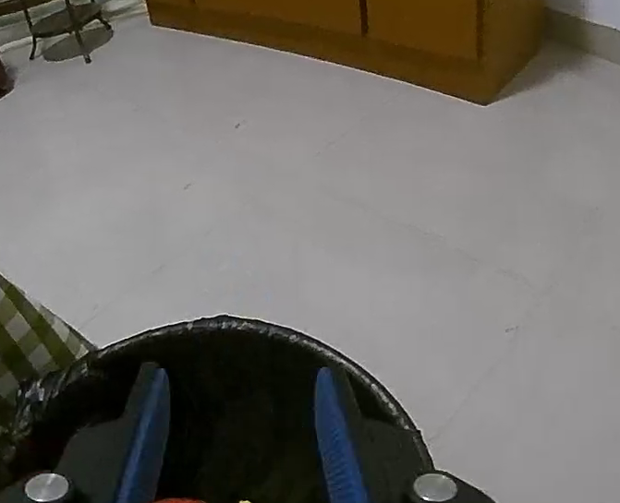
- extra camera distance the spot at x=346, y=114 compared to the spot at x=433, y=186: 8.8 inches
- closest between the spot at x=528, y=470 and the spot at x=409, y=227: the spot at x=528, y=470
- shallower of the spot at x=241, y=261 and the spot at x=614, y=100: the spot at x=241, y=261
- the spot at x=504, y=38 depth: 49.6 inches
